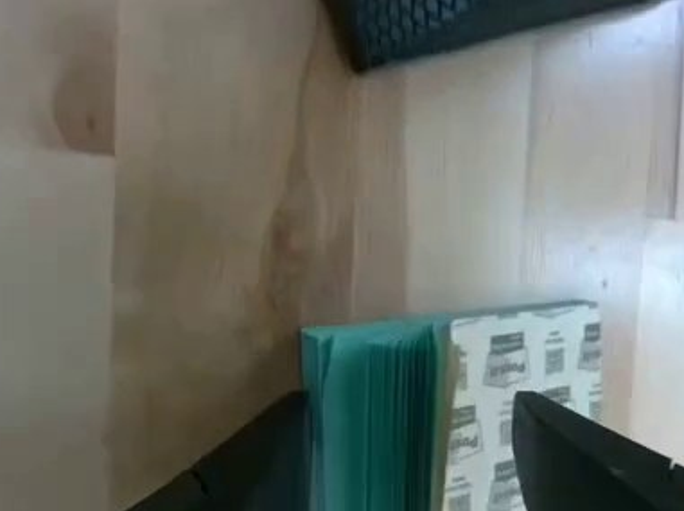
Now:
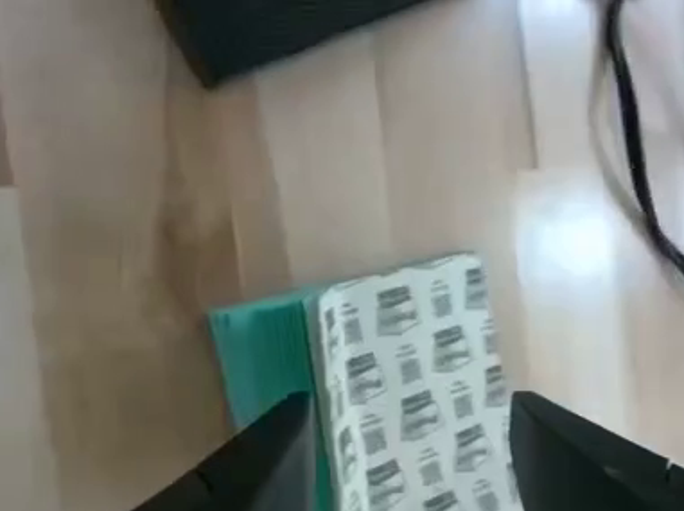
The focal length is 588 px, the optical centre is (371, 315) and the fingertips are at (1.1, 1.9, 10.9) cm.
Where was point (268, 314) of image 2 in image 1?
[372, 344]
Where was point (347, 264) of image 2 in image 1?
[467, 299]
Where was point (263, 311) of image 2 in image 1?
[367, 339]
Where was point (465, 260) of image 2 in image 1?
[586, 313]
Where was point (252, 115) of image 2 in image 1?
[396, 113]
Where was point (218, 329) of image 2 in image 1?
[314, 354]
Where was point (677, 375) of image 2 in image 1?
out of view
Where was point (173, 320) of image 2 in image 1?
[271, 343]
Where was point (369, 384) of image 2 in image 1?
[465, 442]
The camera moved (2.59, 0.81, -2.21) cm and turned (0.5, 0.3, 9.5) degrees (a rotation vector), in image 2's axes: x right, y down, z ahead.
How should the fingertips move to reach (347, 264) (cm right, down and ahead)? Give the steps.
In image 1: (467, 299)
Lens distortion: small
Without the rotation = (467, 299) rotated by (-0.5, -0.3, -9.5) degrees = (460, 289)
Parallax in x = 460 - 347 = 113 px
Pixels from centre = 460 - 371 = 89 px
Depth = (focal length * move right - pixels from centre * move ahead) / parallax = (588 * 2.59 - 89 * (-2.21)) / 113 = (1522.92 - (-196.69)) / 113 = 1719.61 / 113 = 15.2 cm
Right of the camera = (x - centre x) * depth / focal length = (347 - 371) * 15.2 / 588 = -0.6 cm
Down from the camera = (y - centre y) * depth / focal length = (264 - 315) * 15.2 / 588 = -1.3 cm
From the fingertips = (right, down, depth) - fingertips = (-0.6, -1.3, 15.2) - (1.1, 1.9, 10.9) = (-1.7, -3.2, 4.3) cm
Between the fingers? no
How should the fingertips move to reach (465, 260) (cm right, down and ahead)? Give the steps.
In image 1: (586, 313)
Lens distortion: small
Without the rotation = (586, 313) rotated by (-0.5, -0.3, -9.5) degrees = (580, 283)
Parallax in x = 580 - 465 = 115 px
Pixels from centre = 580 - 371 = 209 px
Depth = (focal length * move right - pixels from centre * move ahead) / parallax = (588 * 2.59 - 209 * (-2.21)) / 115 = (1522.92 - (-461.89)) / 115 = 1984.81 / 115 = 17.3 cm
Right of the camera = (x - centre x) * depth / focal length = (465 - 371) * 17.3 / 588 = 2.8 cm
Down from the camera = (y - centre y) * depth / focal length = (260 - 315) * 17.3 / 588 = -1.6 cm
From the fingertips = (right, down, depth) - fingertips = (2.8, -1.6, 17.3) - (1.1, 1.9, 10.9) = (1.7, -3.5, 6.4) cm
Between the fingers? no
